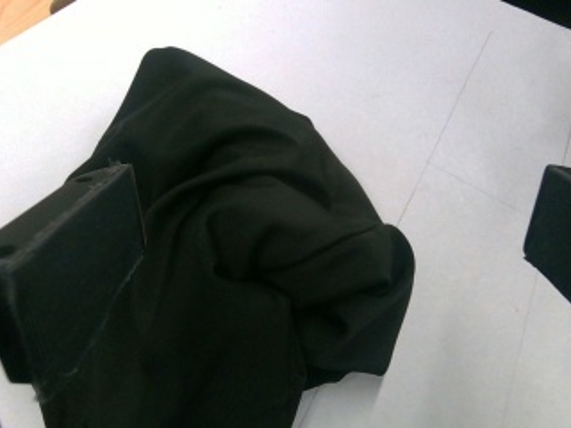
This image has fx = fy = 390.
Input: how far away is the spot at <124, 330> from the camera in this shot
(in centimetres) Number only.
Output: 15.4
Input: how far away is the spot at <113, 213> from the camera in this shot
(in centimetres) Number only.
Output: 7.8
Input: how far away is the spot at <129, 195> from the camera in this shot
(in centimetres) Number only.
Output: 8.3
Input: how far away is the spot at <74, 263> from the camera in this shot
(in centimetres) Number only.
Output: 6.7
